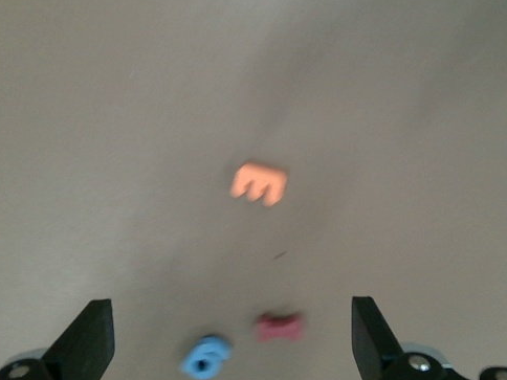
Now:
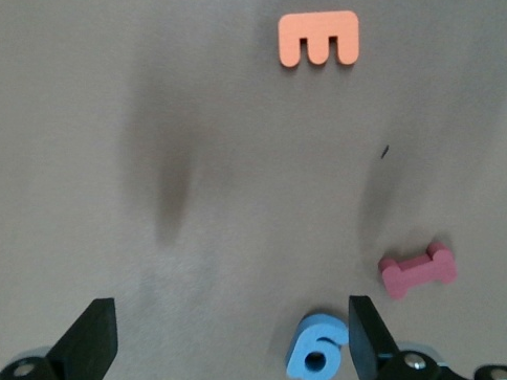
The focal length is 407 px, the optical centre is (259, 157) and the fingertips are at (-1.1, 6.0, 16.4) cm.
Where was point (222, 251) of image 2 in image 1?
[164, 286]
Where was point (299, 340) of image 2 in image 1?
[195, 351]
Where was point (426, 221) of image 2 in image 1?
[294, 301]
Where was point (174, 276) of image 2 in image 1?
[131, 291]
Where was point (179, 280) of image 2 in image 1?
[133, 295]
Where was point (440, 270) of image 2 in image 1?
[293, 332]
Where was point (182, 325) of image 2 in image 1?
[125, 322]
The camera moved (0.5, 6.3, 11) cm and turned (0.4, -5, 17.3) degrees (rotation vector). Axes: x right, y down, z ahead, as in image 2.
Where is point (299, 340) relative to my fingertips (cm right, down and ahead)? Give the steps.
Match in image 1: (195, 351)
Lens distortion: small
With the camera's turn undone = (195, 351) rotated by (-0.4, 5, -17.3) degrees = (291, 359)
Shift in y = 359 − 340 = 19 px
Pixels from centre = 359 − 157 = 202 px
Depth = (focal length × move down − pixels from centre × move ahead) / shift = (407 × 6.3 − 202 × 11) / 19 = (2564.1 − 2222) / 19 = 342.1 / 19 = 18.0 cm
Right of the camera = (x − centre x) × depth / focal length = (299 − 259) × 18.0 / 407 = 1.8 cm
Down from the camera = (y − centre y) × depth / focal length = (340 − 157) × 18.0 / 407 = 8.1 cm
From the fingertips = (right, down, depth) − fingertips = (1.8, 8.1, 18.0) − (-1.1, 6.0, 16.4) = (2.9, 2.1, 1.6) cm
Between the fingers? no
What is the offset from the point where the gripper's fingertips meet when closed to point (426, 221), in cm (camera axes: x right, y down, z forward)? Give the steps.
Match in image 1: (294, 301)
Lens distortion: small
With the camera's turn undone = (294, 301) rotated by (-0.4, 5, -17.3) degrees = (372, 284)
Shift in y = 284 − 221 = 63 px
Pixels from centre = 284 − 157 = 127 px
Depth = (focal length × move down − pixels from centre × move ahead) / shift = (407 × 6.3 − 127 × 11) / 63 = (2564.1 − 1397) / 63 = 1167.1 / 63 = 18.5 cm
Right of the camera = (x − centre x) × depth / focal length = (426 − 259) × 18.5 / 407 = 7.6 cm
Down from the camera = (y − centre y) × depth / focal length = (221 − 157) × 18.5 / 407 = 2.9 cm
From the fingertips = (right, down, depth) − fingertips = (7.6, 2.9, 18.5) − (-1.1, 6.0, 16.4) = (8.7, -3.1, 2.1) cm
Between the fingers? no
